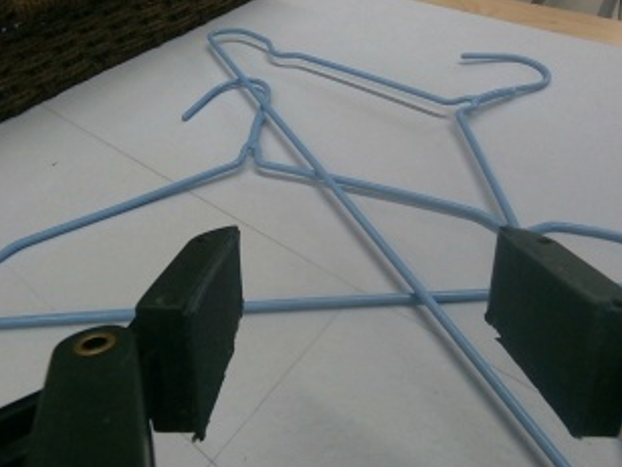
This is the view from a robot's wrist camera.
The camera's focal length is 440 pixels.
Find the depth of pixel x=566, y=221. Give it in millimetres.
around 219 mm
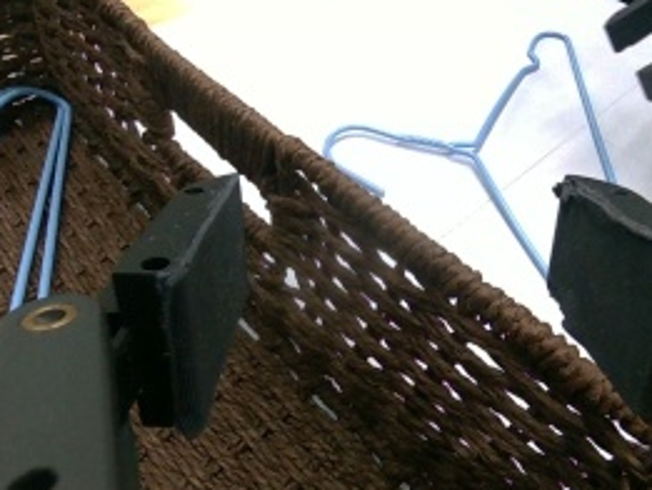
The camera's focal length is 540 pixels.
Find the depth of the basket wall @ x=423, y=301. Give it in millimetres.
around 160 mm
